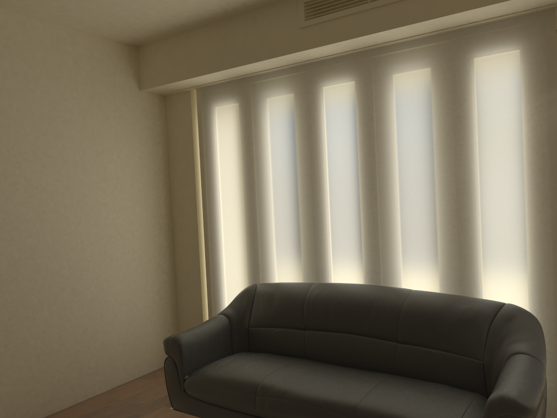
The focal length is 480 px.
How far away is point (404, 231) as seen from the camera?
340 centimetres

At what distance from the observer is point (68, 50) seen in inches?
152

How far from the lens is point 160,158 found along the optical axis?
464 cm

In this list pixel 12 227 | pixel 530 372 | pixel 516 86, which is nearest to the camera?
pixel 530 372

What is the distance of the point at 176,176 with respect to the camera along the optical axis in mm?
4660

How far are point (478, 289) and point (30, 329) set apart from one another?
318 cm

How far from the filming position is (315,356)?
333cm

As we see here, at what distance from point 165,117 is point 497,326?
3423 millimetres

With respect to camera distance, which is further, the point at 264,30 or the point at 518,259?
the point at 264,30

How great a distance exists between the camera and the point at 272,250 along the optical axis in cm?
404

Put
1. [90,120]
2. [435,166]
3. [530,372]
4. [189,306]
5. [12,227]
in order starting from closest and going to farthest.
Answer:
[530,372] < [435,166] < [12,227] < [90,120] < [189,306]

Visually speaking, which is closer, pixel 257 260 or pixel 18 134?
pixel 18 134

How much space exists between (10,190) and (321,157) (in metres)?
2.29

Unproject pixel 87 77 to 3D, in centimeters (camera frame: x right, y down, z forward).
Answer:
(-159, -109, 400)

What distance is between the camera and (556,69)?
2829mm

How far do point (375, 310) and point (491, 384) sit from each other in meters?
0.78

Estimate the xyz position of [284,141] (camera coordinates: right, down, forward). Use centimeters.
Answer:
(5, -55, 392)

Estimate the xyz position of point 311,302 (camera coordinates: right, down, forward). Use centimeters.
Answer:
(23, 66, 340)

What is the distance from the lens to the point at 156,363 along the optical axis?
4.54 metres

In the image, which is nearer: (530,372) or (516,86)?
(530,372)

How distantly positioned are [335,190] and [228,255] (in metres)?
1.23

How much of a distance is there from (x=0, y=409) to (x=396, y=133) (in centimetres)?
337

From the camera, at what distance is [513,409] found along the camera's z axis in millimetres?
2101
